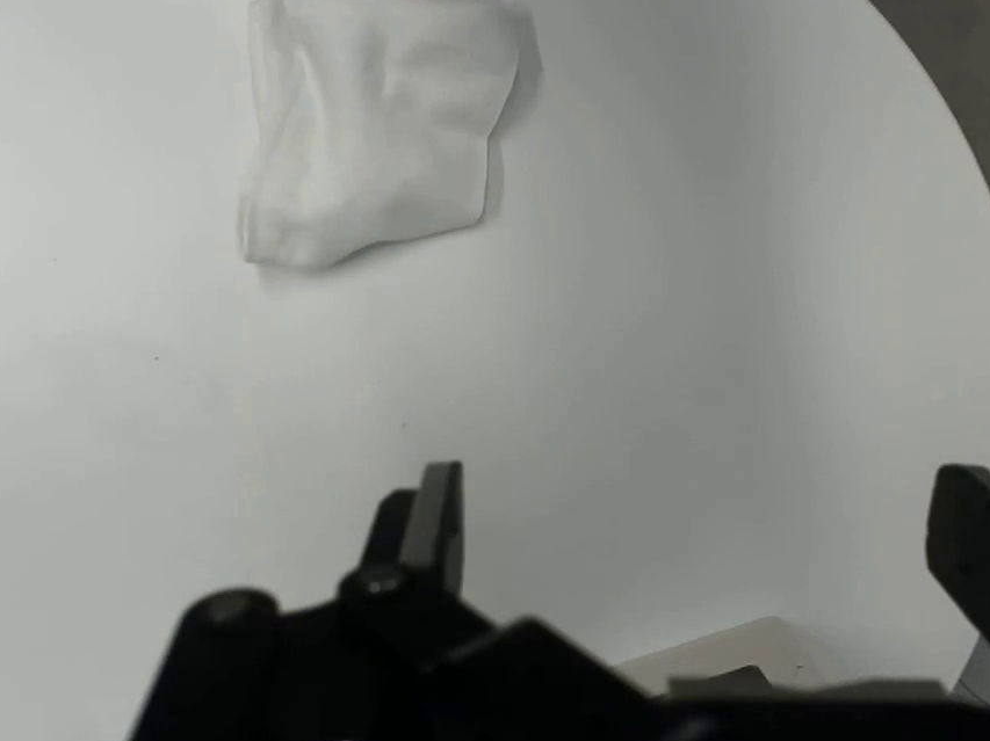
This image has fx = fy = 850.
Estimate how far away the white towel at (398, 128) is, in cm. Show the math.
Actual size ≈ 13.5 cm
Edge pixels: (259, 121), (488, 133)
Size in the image = √((488 − 259)² + (133 − 121)²) = 229 px
Distance from the camera = focal length × actual size ÷ size in the image = 850 × 13.5 ÷ 229 = 50.1 cm
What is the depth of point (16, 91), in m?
0.484
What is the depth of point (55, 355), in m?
0.526
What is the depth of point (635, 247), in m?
0.554
